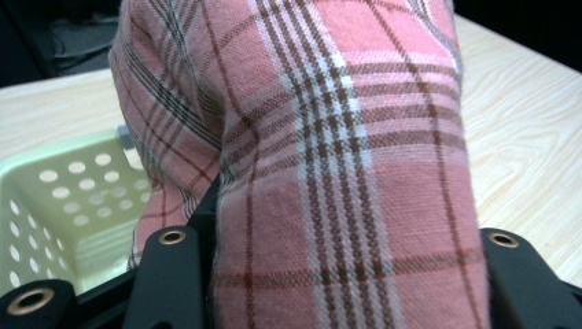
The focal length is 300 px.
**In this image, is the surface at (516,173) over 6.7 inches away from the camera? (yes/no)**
yes

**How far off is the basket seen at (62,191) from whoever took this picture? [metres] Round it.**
0.19 metres or so.

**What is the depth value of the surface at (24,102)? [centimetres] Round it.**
Depth: 33 centimetres.

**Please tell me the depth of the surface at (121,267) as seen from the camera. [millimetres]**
About 213 millimetres.

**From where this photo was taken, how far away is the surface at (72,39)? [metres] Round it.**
Depth: 1.79 metres.

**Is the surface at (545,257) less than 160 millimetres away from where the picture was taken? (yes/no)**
no

